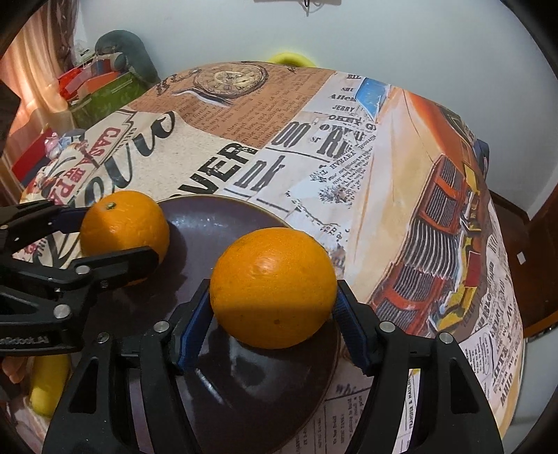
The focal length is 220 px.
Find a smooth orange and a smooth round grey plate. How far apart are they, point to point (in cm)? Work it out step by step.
Smooth orange: pixel (274, 283), depth ≈ 8.5 cm
Smooth round grey plate: pixel (247, 399), depth ≈ 9.5 cm
Difference across the image ≈ 7.7 cm
Depth difference = 9.5 - 8.5 = 1.0 cm
Distance = √(difference across the image² + depth difference²) = √(7.7² + 1.0²) = 7.8 cm
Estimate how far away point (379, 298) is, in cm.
12.7
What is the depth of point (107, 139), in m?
0.26
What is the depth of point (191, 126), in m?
0.26
